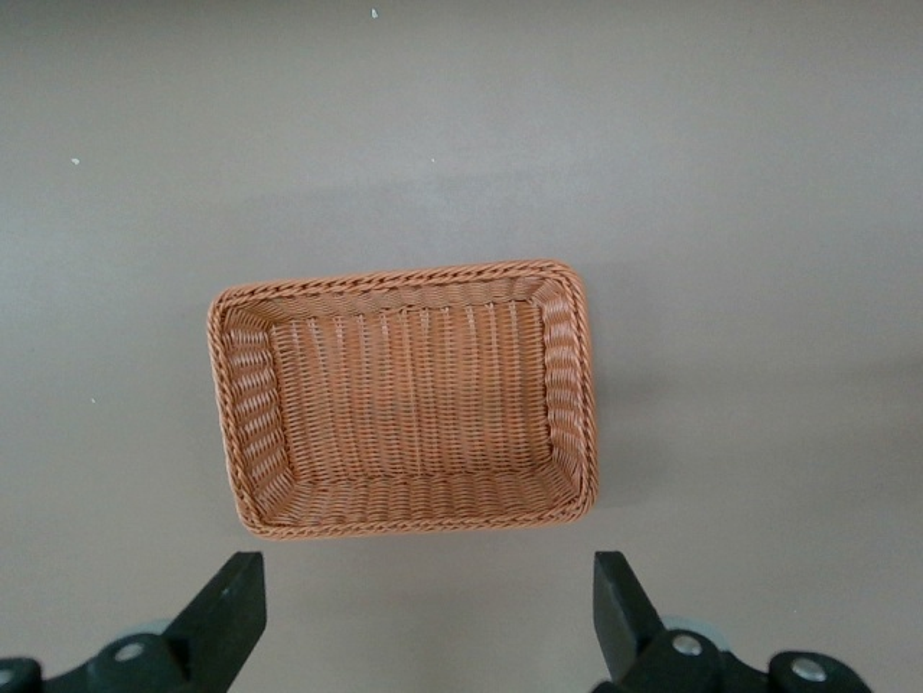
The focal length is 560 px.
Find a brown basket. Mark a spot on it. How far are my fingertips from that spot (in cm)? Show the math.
Where the fingertips would meet: pixel (430, 564), depth ≈ 16.4 cm
Brown basket: pixel (418, 400), depth ≈ 56.6 cm
Forward = object depth − fingertip depth = 56.6 − 16.4 = 40.2 cm
Right of the fingertips ≈ -3.7 cm
Down from the fingertips ≈ -1.4 cm
Straight-line distance = √(forward² + right² + down²) = √(40.2² + (-3.7)² + (-1.4)²) = 40.4 cm
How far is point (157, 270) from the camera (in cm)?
56.6
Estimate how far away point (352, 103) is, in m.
0.535
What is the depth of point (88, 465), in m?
0.598
